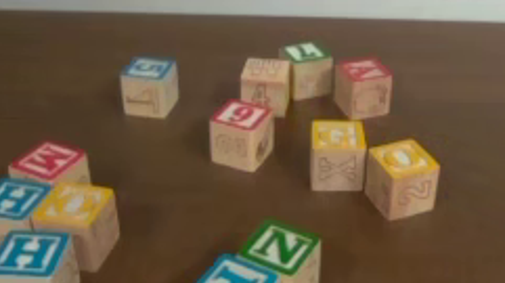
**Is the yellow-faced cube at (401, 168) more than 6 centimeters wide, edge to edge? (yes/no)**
no

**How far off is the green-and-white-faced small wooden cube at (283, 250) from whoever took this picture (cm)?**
Somewhere near 31.5 centimeters.

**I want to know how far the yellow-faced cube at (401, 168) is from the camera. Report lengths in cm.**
37.6 centimeters.

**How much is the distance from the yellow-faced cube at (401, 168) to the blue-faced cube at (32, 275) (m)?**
Roughly 0.193 meters.

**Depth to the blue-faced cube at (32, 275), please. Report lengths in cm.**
It's roughly 29.5 centimeters from the lens.

